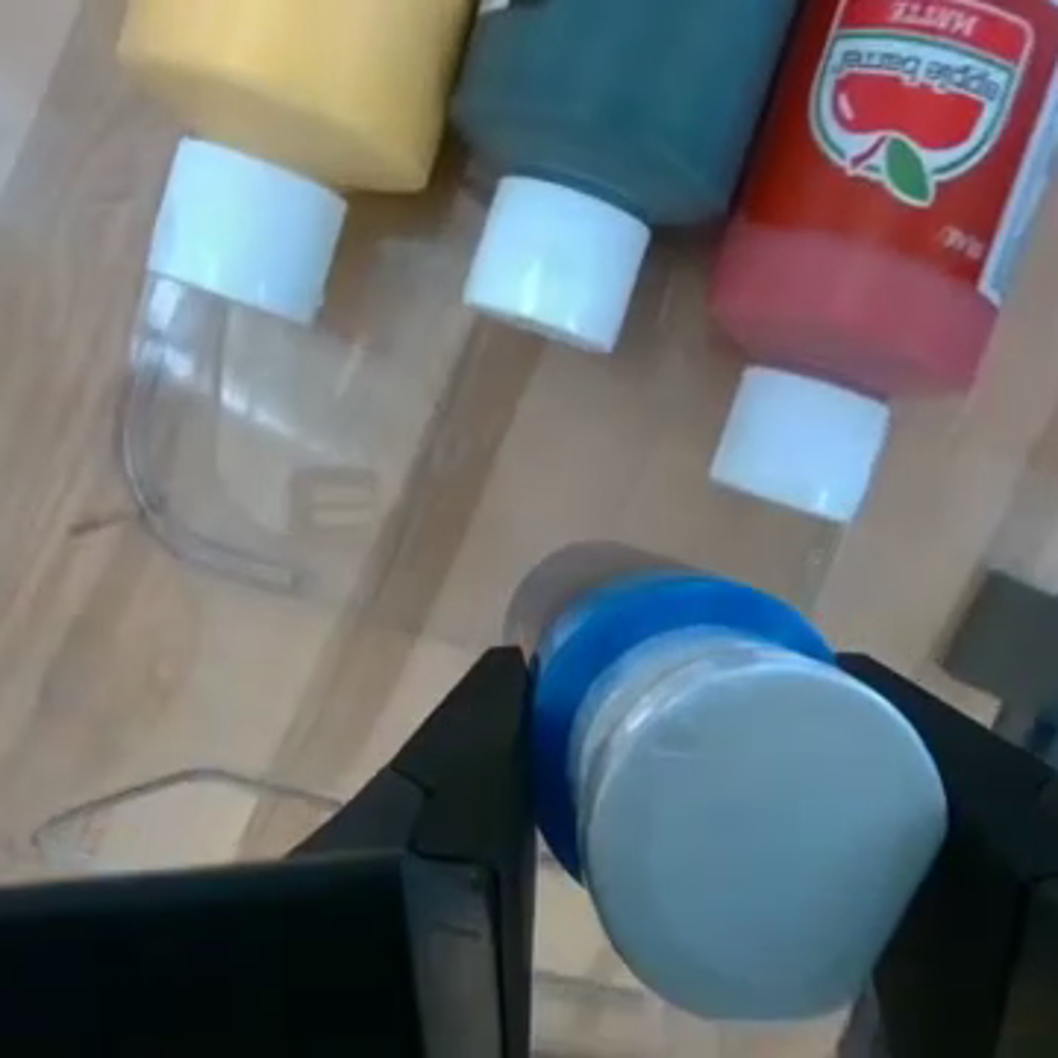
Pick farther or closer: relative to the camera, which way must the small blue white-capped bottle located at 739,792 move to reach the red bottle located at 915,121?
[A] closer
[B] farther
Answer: B
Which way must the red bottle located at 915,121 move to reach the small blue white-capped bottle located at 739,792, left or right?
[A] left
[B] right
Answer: A
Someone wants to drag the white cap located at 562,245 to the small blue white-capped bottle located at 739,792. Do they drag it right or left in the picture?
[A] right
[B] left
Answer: A
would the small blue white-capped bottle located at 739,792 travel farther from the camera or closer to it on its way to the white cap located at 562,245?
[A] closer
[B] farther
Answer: B
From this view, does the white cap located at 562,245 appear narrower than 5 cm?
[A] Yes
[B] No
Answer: A
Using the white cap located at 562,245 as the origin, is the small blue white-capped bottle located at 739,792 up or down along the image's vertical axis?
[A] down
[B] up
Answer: A
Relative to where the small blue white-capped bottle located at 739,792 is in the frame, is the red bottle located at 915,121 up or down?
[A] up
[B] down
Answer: A
